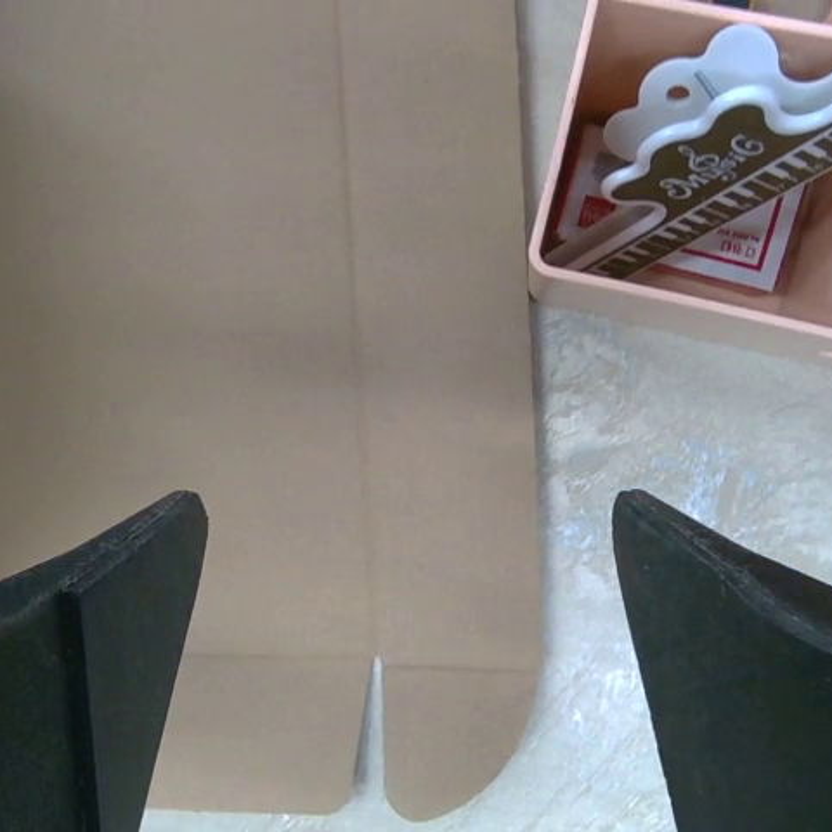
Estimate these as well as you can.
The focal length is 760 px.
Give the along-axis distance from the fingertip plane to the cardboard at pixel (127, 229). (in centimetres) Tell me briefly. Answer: About 15 cm.
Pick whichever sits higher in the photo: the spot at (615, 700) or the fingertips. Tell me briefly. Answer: In the photo, the fingertips appear higher than the spot at (615, 700).
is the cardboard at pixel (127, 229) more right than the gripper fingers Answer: no
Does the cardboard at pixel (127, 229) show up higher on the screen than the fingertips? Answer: Yes.
